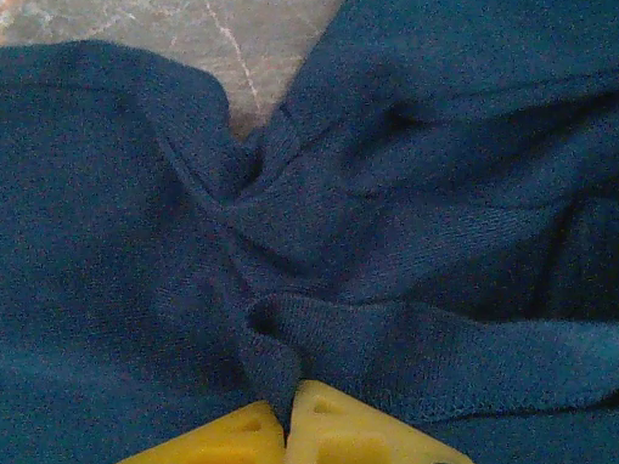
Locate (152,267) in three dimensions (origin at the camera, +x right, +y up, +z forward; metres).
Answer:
(-0.031, -0.007, 0.094)

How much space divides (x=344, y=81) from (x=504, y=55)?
3.2 cm

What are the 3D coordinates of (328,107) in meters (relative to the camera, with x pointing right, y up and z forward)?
(0.004, 0.023, 0.091)

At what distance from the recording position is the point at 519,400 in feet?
0.291

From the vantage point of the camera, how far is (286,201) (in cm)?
8.9

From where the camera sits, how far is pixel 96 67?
8.9cm

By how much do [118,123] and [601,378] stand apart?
0.346ft

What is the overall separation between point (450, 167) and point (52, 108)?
7.8cm

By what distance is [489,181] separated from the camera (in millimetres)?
97

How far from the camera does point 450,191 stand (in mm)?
96

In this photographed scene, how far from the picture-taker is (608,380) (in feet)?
0.312

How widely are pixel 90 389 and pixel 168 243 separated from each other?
33mm

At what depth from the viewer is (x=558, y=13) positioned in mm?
99

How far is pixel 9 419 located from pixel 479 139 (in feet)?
0.356

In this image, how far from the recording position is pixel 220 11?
9.5 centimetres

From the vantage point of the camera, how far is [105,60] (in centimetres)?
9.0

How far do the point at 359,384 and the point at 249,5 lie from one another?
7.8 cm

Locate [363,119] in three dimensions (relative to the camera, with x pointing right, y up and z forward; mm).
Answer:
(10, 21, 92)
